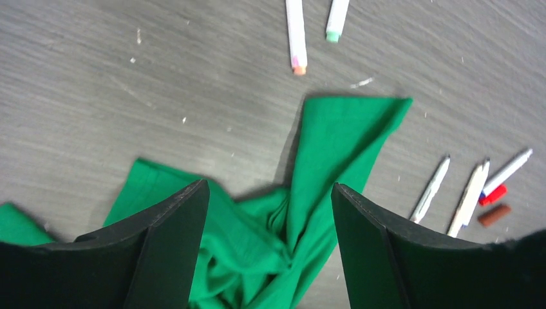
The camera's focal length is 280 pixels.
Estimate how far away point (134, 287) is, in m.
0.07
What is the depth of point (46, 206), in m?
0.21
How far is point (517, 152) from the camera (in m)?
0.33
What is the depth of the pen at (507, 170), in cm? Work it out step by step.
Real span ~ 8.1 cm
Edge pixels: (481, 193), (532, 149)
Apparent span = sqrt((532 - 481)**2 + (193 - 149)**2) = 67 px
Depth = focal length * real span / apparent span = 280 * 8.1 / 67 = 33.9 cm
